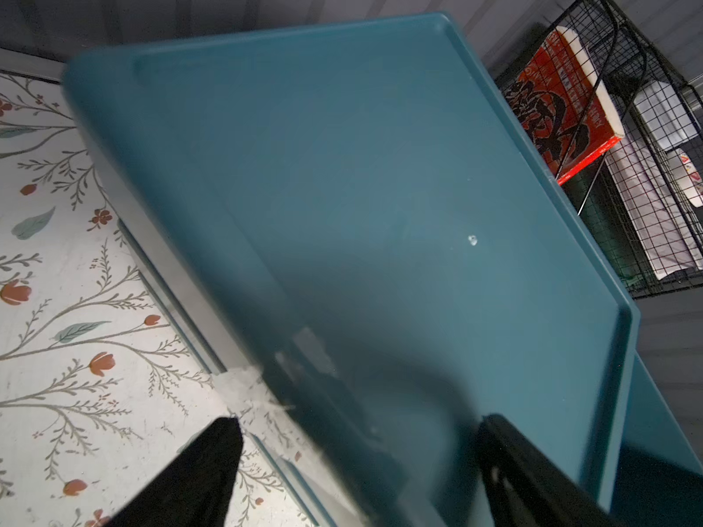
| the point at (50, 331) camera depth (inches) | 8.6 |
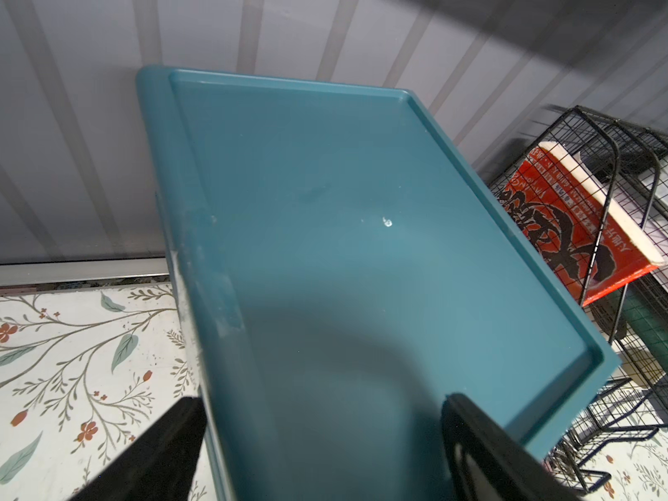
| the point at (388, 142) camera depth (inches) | 6.9 |
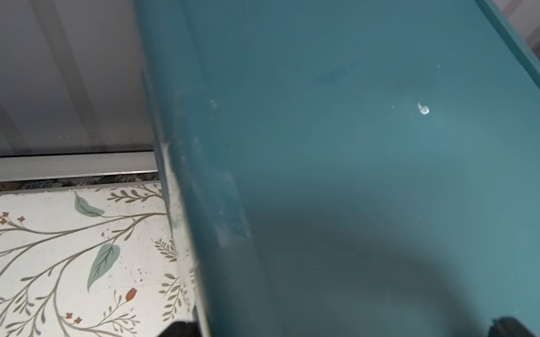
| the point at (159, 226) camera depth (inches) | 12.5 |
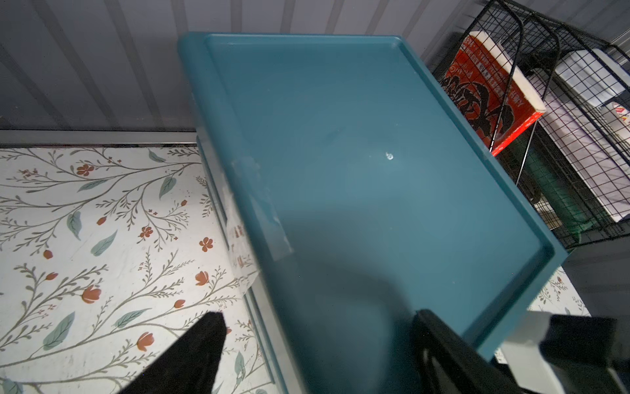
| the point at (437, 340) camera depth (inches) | 3.0 |
